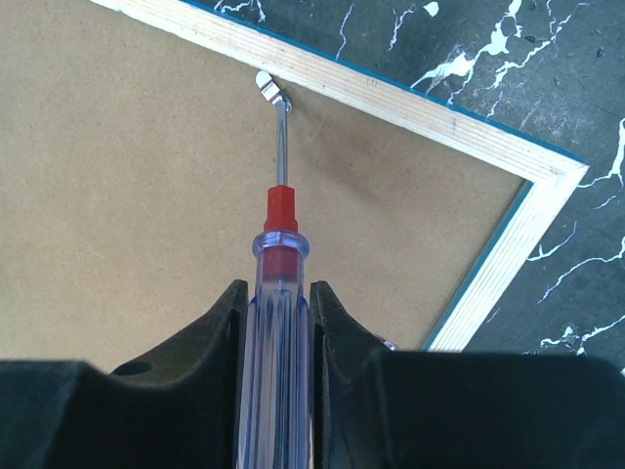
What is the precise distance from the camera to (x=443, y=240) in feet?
0.68

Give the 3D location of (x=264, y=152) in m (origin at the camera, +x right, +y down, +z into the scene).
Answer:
(-0.024, -0.040, 0.210)

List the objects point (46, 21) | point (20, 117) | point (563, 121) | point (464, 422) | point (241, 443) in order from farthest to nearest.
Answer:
1. point (20, 117)
2. point (46, 21)
3. point (563, 121)
4. point (241, 443)
5. point (464, 422)

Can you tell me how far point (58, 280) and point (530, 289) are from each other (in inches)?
11.26

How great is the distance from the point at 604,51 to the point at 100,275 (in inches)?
11.27

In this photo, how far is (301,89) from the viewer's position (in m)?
0.19

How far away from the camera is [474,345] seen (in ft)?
0.77

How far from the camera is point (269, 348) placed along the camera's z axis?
12.3cm

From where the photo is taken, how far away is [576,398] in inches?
1.27

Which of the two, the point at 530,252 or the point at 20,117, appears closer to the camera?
the point at 530,252

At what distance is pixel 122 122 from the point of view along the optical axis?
0.722 ft

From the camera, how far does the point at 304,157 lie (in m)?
0.21

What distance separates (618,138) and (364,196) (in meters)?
0.11

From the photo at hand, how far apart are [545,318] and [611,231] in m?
0.05

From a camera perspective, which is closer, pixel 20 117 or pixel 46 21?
pixel 46 21

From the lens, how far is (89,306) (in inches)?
10.91

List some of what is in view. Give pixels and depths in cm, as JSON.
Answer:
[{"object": "screwdriver", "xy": [280, 210], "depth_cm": 15.3}, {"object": "metal clip", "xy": [272, 90], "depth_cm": 19.6}]

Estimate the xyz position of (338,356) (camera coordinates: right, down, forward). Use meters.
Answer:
(0.005, 0.023, 0.080)
